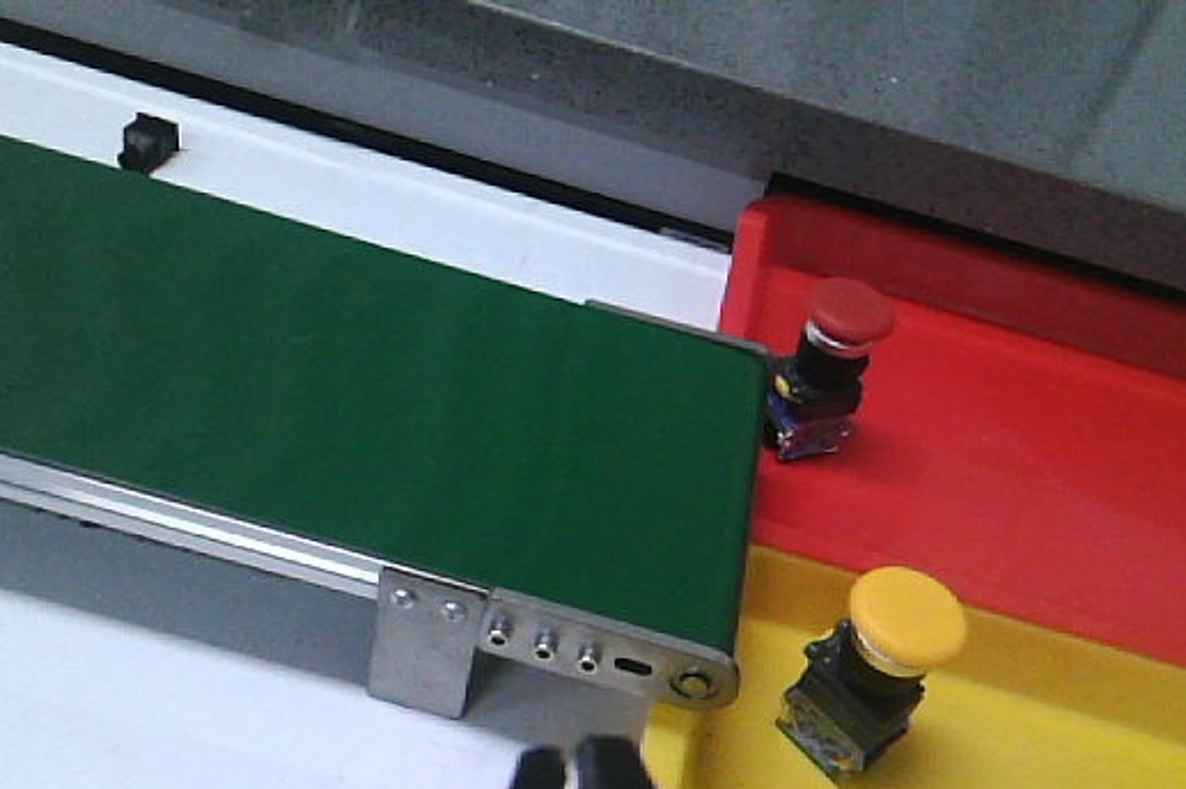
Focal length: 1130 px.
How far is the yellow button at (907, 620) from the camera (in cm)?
36.3
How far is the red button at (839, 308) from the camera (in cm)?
44.9
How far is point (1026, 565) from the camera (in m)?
0.488
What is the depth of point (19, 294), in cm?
38.6
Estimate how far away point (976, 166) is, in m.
0.538
